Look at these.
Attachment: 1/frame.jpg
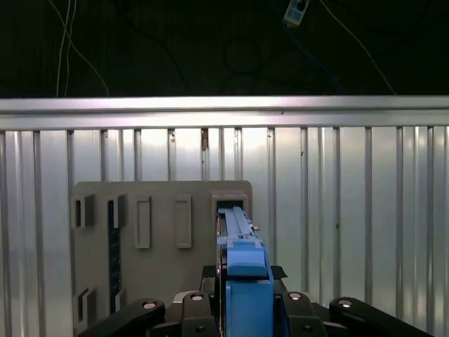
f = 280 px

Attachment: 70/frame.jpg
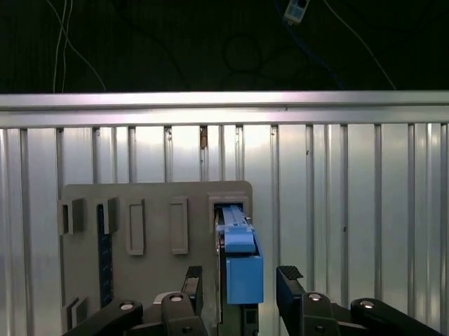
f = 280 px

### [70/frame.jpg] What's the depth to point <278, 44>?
44.7 inches

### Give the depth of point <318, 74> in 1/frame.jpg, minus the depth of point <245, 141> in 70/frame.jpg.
34.0 inches

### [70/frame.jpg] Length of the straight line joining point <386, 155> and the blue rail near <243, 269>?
9.9 inches

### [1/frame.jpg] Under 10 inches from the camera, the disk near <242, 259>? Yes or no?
Yes

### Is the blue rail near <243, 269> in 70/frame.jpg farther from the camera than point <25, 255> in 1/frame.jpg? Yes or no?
No

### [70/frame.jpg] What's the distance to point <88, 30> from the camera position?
43.7 inches

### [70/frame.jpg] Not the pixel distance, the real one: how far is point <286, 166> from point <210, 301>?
6.8 inches

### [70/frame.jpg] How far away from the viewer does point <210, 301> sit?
12.0 inches

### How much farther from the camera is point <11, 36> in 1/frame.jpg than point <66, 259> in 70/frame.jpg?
33.2 inches

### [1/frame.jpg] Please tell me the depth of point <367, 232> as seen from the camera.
13.5 inches

